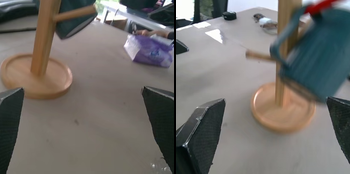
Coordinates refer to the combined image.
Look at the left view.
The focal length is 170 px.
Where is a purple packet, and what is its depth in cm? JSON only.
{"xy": [150, 51], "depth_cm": 45.5}
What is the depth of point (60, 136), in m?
0.201
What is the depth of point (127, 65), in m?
0.434
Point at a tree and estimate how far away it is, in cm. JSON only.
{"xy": [36, 75], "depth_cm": 28.0}
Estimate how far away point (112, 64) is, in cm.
41.8
